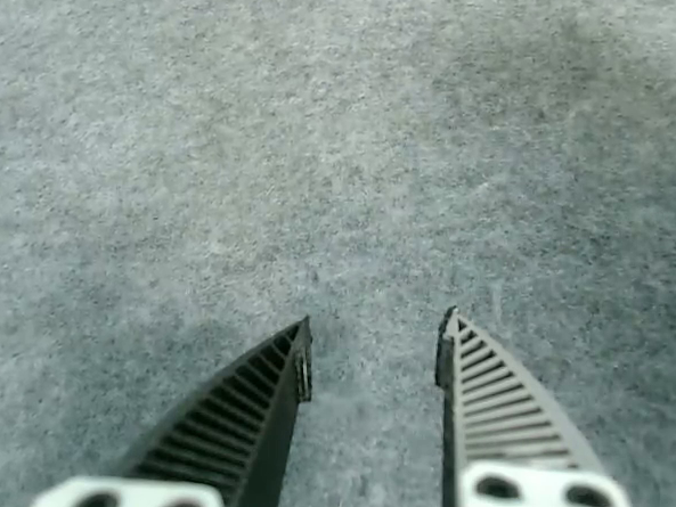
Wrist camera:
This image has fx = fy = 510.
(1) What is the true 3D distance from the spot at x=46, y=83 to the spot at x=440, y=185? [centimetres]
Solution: 22
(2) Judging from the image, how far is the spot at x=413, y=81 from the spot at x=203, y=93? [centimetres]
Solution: 10
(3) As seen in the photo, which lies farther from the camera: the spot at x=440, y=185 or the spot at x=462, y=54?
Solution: spot at x=462, y=54
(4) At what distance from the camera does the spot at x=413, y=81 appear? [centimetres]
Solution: 24
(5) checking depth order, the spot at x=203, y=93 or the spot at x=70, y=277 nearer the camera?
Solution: spot at x=70, y=277
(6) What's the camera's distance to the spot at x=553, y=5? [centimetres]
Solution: 25
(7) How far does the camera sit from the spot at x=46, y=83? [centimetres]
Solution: 28
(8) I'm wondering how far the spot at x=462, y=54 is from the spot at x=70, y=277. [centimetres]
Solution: 20
